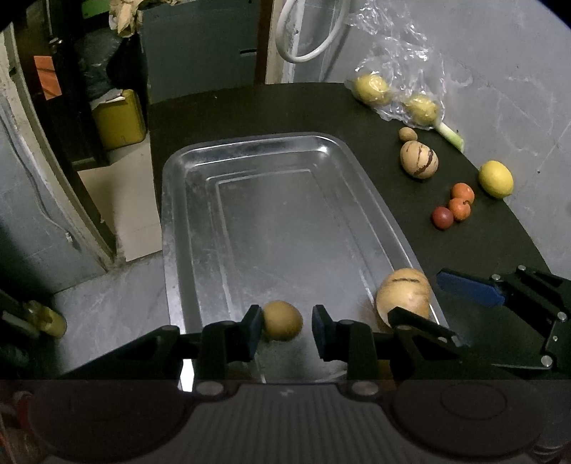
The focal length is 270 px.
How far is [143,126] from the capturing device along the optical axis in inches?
52.12

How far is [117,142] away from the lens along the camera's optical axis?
1.28m

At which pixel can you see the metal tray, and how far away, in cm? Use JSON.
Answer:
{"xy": [278, 150], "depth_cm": 28.9}

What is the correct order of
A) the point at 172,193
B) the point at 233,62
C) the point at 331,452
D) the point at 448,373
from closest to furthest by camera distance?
the point at 331,452 < the point at 448,373 < the point at 172,193 < the point at 233,62

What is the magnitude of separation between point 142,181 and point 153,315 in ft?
2.39

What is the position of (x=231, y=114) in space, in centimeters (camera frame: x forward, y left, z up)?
(33.0, 7.9, 18.5)

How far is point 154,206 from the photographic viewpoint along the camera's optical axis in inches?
44.80

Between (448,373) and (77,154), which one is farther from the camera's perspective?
(77,154)

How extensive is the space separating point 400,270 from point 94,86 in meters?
1.63

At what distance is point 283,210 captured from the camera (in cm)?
24.8

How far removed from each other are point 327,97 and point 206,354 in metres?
0.44

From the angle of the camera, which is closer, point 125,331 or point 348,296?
point 348,296

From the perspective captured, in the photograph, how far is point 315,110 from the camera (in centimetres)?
36.4

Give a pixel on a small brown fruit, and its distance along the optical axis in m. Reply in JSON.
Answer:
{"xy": [282, 319], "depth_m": 0.168}

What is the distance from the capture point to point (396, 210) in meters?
0.27

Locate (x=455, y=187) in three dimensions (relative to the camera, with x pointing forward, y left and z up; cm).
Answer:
(28.5, -21.5, 7.7)

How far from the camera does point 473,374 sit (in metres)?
0.06

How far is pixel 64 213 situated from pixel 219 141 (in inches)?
29.14

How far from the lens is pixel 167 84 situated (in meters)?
0.82
